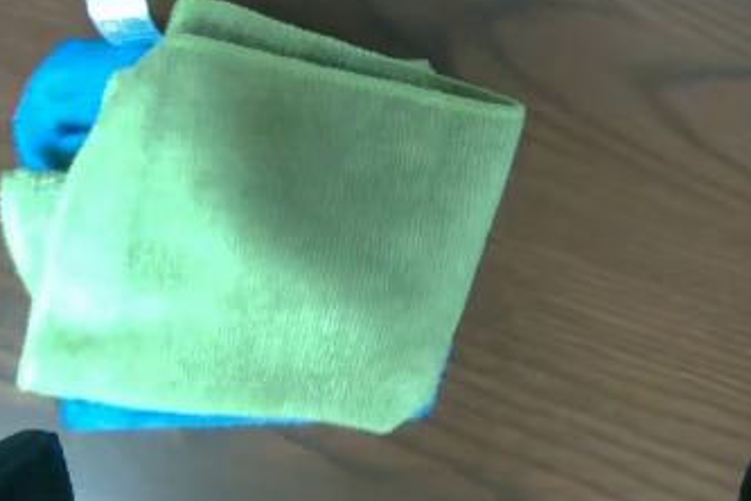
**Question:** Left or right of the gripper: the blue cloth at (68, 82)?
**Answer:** left

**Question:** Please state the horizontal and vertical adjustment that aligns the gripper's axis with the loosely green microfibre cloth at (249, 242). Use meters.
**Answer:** 0.048 m left / 0.043 m down

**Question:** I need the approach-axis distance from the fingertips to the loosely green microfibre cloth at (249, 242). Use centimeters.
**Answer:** 14.1 cm

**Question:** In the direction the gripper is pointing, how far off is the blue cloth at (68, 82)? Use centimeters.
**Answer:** 18.6 cm

